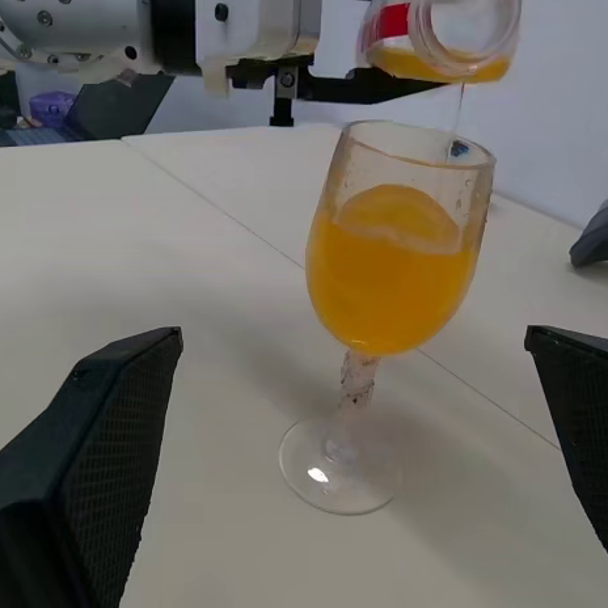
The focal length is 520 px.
Question: Is the drink at pixel [389, 260] too wide for the jaws at an opening of 3 centimeters?
Answer: yes

Question: Which way in the image, up or down, should the robot move the bottle at pixel [430, 30] to put it at the drink at pixel [389, 260]?
Answer: down

Question: If the camera stays put, does the bottle at pixel [430, 30] need to go right or left to end up horizontally centred?
Answer: left

